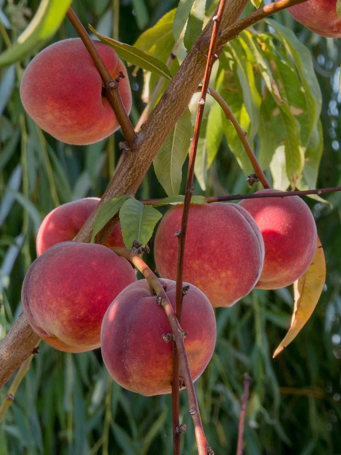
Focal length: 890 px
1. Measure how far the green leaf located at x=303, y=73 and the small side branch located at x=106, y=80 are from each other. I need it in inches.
7.8 inches.
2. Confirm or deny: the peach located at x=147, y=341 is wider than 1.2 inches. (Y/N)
Y.
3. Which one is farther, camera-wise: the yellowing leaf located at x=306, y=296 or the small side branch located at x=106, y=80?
The yellowing leaf.
